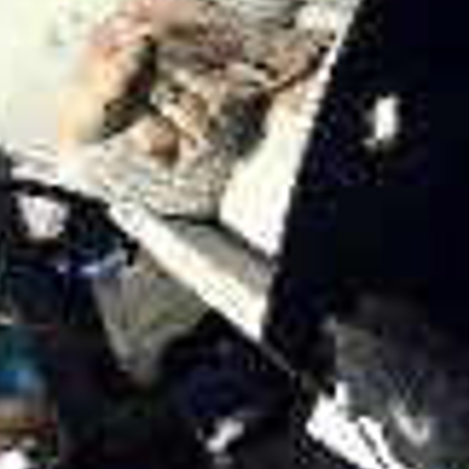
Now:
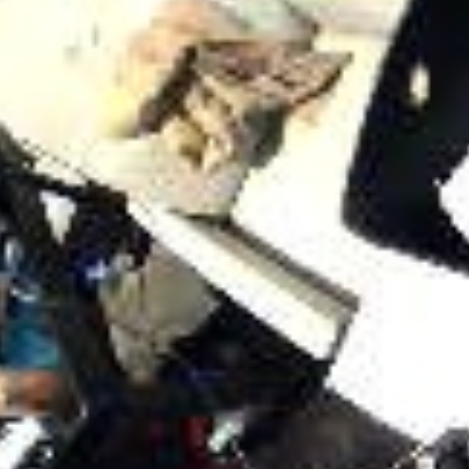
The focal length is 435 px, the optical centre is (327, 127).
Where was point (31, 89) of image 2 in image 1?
[10, 86]
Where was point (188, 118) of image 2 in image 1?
[158, 115]
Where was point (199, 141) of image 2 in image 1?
[173, 139]
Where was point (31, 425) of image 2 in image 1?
[17, 457]
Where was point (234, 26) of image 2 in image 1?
[204, 9]
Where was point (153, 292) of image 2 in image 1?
[145, 291]
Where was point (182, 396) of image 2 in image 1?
[167, 417]
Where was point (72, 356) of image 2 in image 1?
[52, 387]
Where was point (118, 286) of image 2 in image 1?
[111, 283]
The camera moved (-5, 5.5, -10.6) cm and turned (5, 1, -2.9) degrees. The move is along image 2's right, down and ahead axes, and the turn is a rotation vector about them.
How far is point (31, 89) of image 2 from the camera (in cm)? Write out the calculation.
In image 1: (10, 86)
Lens distortion: too large to triangulate
Depth ≈ 203.4 cm
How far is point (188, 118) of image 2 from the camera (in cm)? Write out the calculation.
In image 1: (158, 115)
Lens distortion: too large to triangulate
Depth ≈ 97.4 cm
